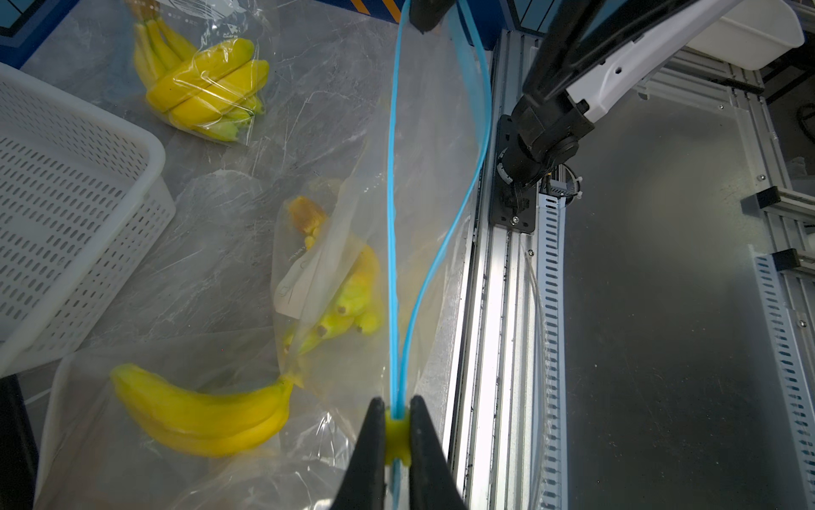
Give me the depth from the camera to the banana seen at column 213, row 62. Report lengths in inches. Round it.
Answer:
14 inches
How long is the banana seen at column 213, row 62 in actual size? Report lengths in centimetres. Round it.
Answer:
15 centimetres
